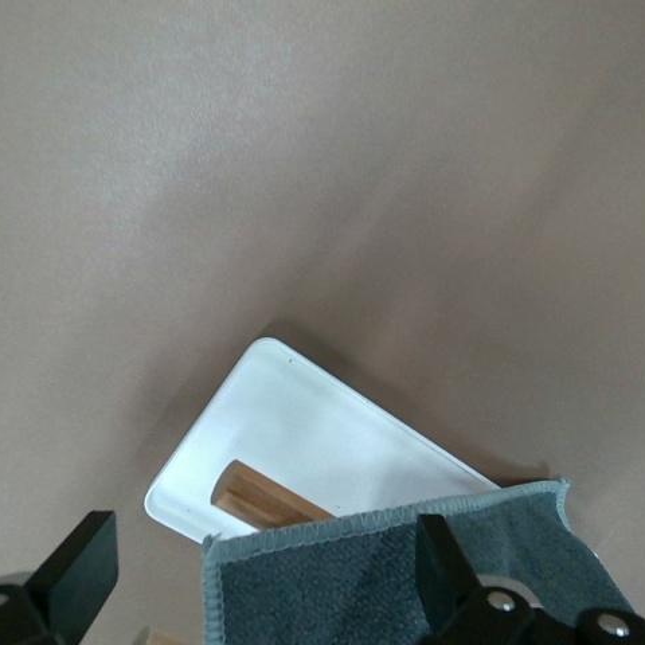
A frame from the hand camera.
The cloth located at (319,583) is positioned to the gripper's right.
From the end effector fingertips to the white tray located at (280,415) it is 9.5 cm.
